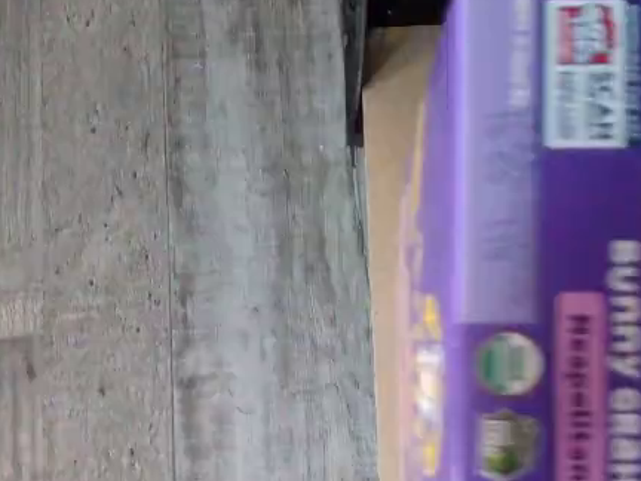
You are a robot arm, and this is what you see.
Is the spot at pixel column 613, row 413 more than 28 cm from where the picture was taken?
no

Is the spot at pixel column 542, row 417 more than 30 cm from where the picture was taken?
no

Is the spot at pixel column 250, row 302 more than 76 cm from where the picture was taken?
no

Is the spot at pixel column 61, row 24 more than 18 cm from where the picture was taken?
yes

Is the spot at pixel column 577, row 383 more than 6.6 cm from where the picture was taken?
yes

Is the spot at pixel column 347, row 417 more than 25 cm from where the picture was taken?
yes

